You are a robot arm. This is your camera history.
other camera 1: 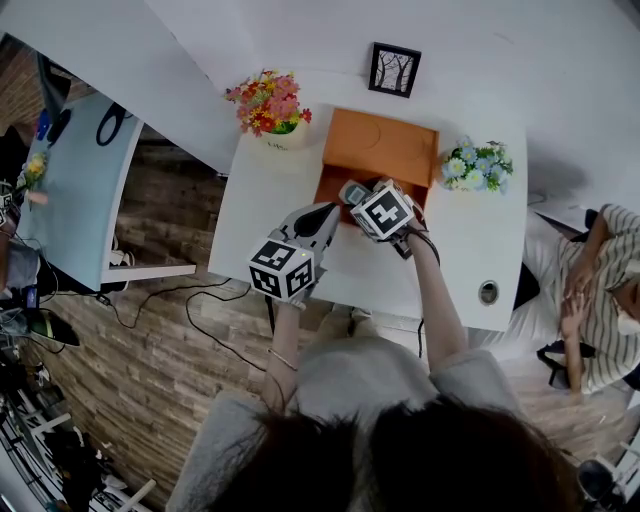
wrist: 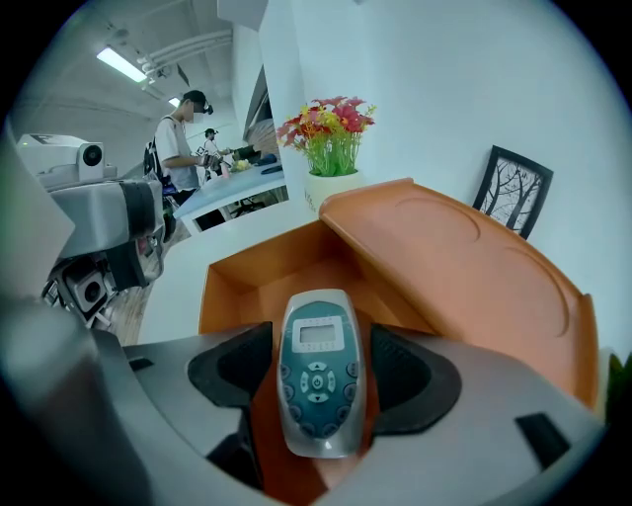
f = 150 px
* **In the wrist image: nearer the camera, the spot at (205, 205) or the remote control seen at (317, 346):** the remote control seen at (317, 346)
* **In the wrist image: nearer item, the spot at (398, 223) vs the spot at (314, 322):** the spot at (314, 322)
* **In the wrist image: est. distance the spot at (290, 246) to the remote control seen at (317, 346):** 99 mm
